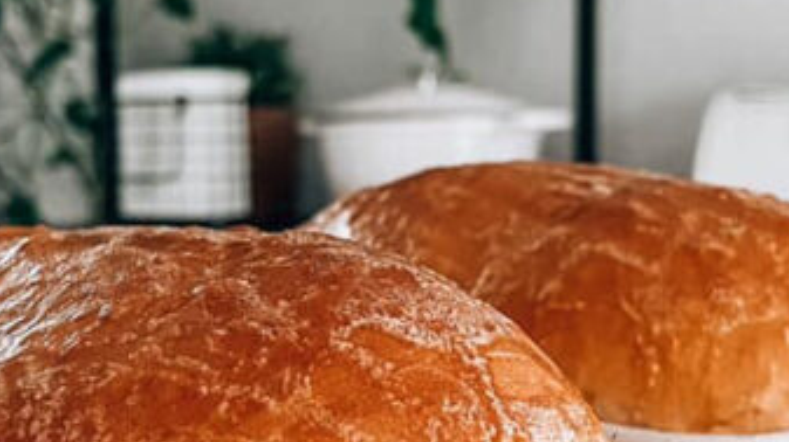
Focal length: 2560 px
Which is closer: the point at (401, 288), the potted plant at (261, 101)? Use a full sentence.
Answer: The point at (401, 288) and the potted plant at (261, 101) differ in depth, and the closer of them is the point at (401, 288).
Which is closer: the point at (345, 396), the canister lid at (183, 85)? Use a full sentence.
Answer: The point at (345, 396) and the canister lid at (183, 85) differ in depth, and the closer of them is the point at (345, 396).
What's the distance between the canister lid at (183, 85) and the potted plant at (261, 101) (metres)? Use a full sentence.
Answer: A string stretched from the canister lid at (183, 85) to the potted plant at (261, 101) would measure 0.2 meters.
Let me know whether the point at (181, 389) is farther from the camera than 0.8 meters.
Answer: yes
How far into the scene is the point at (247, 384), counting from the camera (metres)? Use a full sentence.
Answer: Seen from the camera, the point at (247, 384) lies at a depth of 1.3 meters.
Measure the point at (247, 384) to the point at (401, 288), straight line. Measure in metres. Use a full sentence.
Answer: A string stretched from the point at (247, 384) to the point at (401, 288) would measure 0.1 meters.
